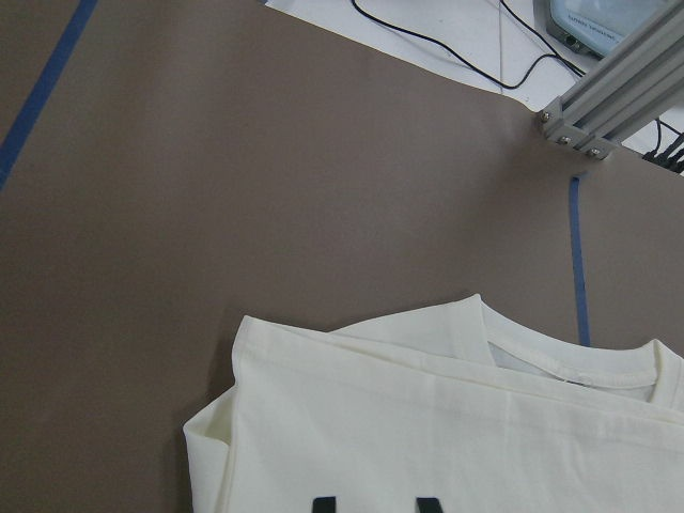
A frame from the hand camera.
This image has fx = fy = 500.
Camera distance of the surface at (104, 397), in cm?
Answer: 24.6 centimeters
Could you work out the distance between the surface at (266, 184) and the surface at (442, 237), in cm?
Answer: 13.2 centimeters
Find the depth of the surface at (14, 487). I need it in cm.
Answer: 22.0 centimeters
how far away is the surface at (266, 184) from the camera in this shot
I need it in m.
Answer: 0.326 meters
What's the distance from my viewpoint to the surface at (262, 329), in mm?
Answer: 285 millimeters
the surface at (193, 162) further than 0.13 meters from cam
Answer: yep
